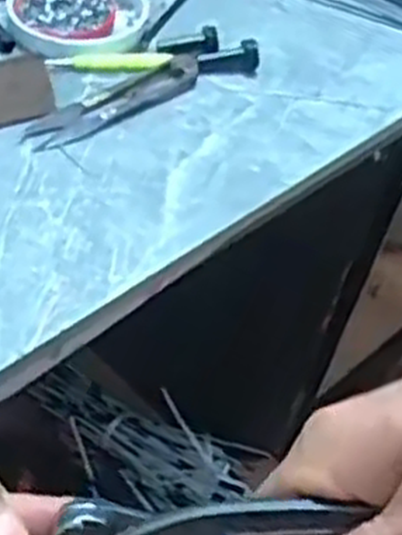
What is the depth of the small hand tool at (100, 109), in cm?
52.1
